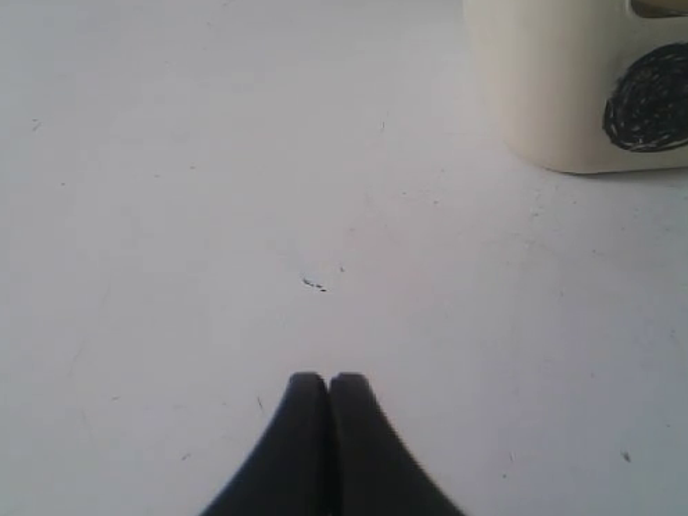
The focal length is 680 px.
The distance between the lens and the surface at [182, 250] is 0.347 metres.
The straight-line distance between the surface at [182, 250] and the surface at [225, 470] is 0.131 metres.
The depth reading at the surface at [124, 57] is 0.511 metres.
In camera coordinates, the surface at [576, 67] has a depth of 0.317 metres.
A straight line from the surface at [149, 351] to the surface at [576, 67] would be 0.231 metres long.
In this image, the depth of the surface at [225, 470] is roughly 0.253 metres.
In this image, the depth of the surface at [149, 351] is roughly 0.298 metres.
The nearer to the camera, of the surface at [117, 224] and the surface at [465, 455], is the surface at [465, 455].
